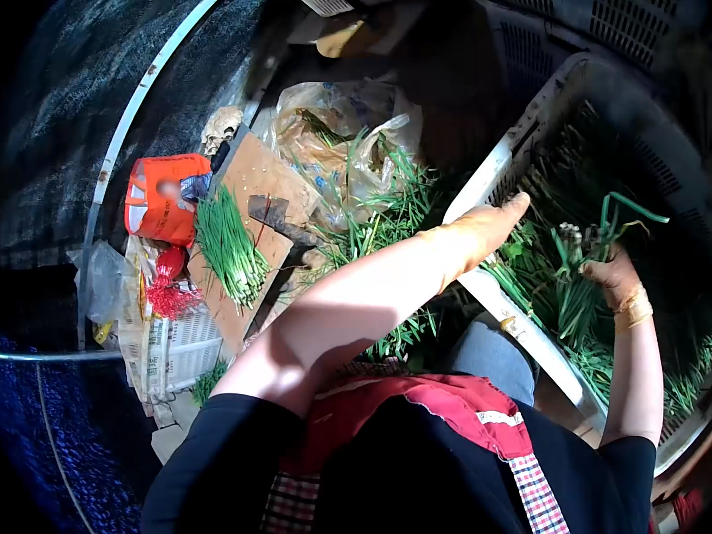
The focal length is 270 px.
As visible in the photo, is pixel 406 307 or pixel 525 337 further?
pixel 525 337

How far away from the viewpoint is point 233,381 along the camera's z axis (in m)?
0.179

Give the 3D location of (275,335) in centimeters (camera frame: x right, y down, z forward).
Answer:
(-6.4, 5.4, 20.6)

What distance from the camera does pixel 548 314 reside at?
1.322 feet

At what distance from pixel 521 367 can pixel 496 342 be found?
2.16 inches

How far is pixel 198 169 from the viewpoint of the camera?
0.799m

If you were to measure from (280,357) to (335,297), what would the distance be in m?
0.064

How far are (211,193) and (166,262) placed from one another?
0.953ft

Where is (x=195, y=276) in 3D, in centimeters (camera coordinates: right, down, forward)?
(-58.1, 3.6, 86.5)

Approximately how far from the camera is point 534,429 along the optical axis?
0.167 meters

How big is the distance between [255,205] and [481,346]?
611 millimetres

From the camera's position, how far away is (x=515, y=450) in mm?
150

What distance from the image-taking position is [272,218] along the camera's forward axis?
2.044ft

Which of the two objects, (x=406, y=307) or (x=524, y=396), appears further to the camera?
(x=524, y=396)

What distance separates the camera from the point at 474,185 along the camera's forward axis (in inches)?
12.74

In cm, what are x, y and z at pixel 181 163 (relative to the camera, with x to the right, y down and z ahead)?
(-59.0, -33.6, 72.8)

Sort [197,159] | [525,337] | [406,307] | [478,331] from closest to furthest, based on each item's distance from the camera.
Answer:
[406,307] < [525,337] < [478,331] < [197,159]

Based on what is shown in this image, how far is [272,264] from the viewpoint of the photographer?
63.6 cm

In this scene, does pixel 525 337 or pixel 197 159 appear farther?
pixel 197 159

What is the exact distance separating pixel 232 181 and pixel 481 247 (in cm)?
73.6

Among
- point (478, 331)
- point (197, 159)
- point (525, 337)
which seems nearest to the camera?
point (525, 337)

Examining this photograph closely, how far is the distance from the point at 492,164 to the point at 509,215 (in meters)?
0.095

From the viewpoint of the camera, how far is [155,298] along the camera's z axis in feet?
2.315
